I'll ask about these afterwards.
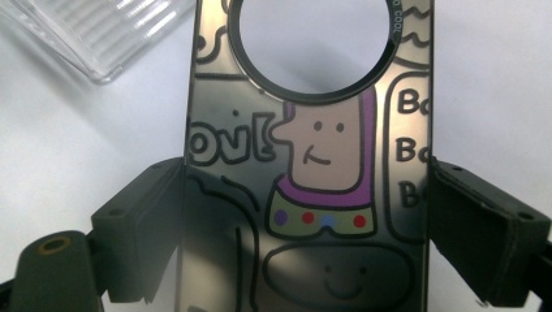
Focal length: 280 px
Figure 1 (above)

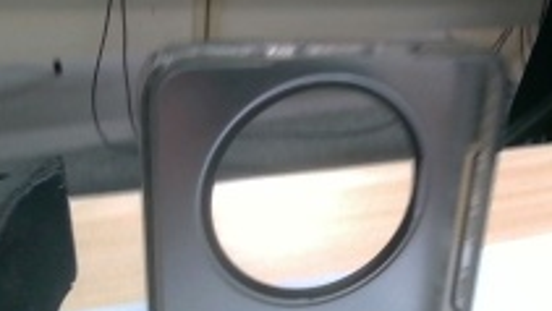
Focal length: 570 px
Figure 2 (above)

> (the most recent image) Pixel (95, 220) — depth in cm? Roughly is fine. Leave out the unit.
31
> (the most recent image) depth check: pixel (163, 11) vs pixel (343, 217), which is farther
pixel (163, 11)
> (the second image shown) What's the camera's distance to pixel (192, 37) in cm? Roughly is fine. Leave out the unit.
139
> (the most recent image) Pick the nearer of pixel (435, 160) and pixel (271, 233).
pixel (435, 160)
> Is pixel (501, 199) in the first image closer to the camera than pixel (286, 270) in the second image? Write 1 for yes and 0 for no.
1
